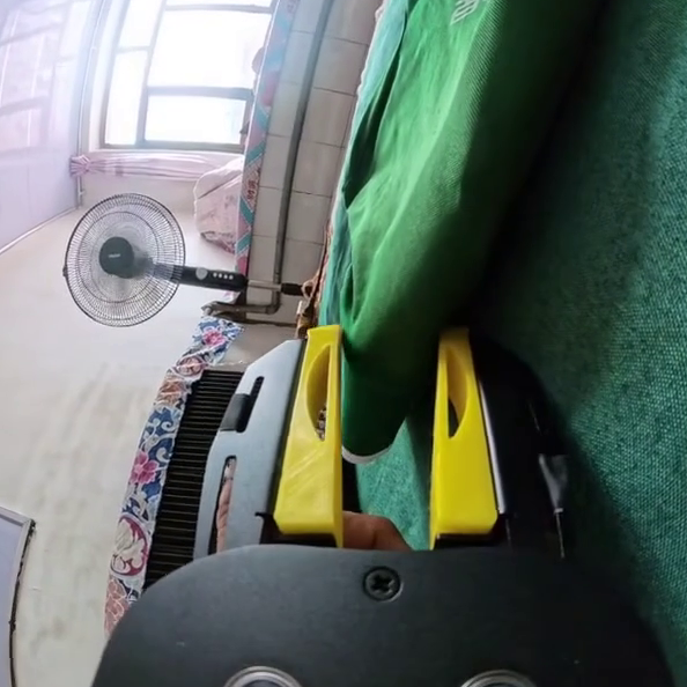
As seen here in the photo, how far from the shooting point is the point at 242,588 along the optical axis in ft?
0.156

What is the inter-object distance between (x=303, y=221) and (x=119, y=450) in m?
1.298

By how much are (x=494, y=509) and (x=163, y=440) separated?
1162mm

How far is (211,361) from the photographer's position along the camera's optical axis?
1.386m

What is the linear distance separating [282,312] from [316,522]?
1830 mm

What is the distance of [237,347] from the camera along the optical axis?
1.567 metres

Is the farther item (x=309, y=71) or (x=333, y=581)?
(x=309, y=71)

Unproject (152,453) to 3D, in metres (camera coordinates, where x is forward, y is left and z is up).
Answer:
(0.946, 0.636, -0.357)

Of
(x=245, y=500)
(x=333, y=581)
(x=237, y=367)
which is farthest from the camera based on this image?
(x=237, y=367)

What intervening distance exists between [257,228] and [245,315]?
1.660 feet

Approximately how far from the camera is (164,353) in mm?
1496

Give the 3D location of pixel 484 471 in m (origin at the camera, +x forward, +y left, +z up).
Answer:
(0.068, -0.032, -0.031)

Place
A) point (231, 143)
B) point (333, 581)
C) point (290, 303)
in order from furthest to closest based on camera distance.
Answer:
point (231, 143), point (290, 303), point (333, 581)

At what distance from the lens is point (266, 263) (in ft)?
5.465

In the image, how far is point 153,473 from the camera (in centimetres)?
89.3

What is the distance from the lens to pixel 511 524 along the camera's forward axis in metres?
0.057

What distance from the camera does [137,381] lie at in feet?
4.382

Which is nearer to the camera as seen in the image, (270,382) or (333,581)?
(333,581)

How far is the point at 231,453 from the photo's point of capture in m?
0.080

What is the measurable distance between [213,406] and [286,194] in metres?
1.004

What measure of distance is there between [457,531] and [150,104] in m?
4.263

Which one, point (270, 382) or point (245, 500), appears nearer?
point (245, 500)

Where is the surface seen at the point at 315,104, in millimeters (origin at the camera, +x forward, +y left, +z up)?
(1214, 161, 1049)
